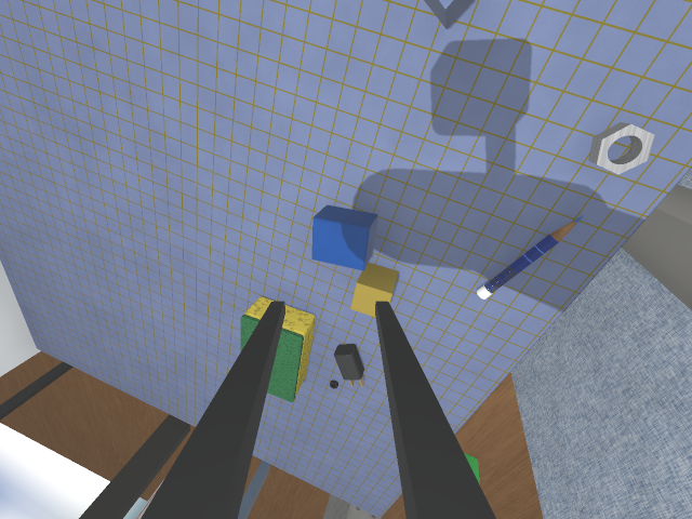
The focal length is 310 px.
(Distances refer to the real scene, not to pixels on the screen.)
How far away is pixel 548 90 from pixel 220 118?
249 mm

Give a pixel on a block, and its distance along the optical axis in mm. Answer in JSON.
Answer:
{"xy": [373, 288], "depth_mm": 256}

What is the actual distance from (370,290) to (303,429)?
312 millimetres

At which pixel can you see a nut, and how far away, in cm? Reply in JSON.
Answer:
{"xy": [630, 157], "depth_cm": 19.2}

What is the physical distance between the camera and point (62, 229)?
400 millimetres

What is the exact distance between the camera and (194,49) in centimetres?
24.6

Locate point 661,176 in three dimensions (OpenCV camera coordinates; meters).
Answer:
(0.204, -0.054, 0.199)

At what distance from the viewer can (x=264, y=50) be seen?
23.2 cm

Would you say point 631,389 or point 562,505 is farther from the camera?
point 562,505

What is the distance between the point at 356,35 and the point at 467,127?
100 millimetres

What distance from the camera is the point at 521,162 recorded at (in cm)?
21.8

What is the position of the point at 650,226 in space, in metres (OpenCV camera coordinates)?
(0.328, -0.035, 0.331)

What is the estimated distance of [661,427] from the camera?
0.454m

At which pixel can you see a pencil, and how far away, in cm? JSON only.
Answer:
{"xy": [526, 260], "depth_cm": 23.9}

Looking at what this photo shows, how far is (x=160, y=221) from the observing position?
343 mm

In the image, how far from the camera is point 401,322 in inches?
12.32

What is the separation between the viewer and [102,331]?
1.607 ft

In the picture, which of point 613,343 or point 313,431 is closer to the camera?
point 313,431

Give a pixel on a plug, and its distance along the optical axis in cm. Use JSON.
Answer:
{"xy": [349, 363], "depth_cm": 33.5}

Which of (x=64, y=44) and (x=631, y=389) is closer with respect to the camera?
(x=64, y=44)

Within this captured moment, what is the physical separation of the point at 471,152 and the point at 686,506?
1.789 ft

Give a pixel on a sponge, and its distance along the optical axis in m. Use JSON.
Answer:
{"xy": [288, 349], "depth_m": 0.321}
